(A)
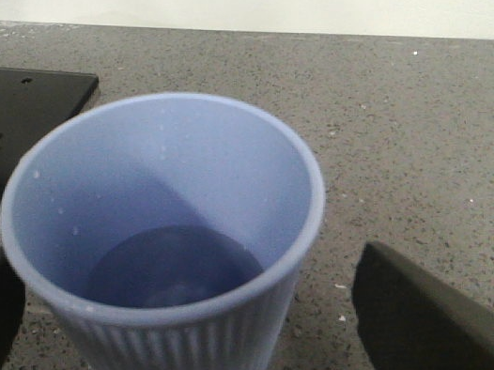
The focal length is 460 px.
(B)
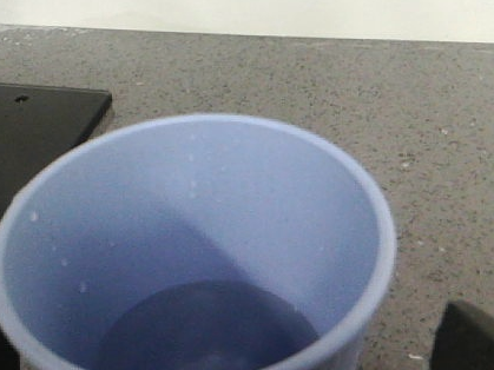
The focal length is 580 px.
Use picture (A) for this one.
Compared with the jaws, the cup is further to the left in the image.
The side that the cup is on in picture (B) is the left.
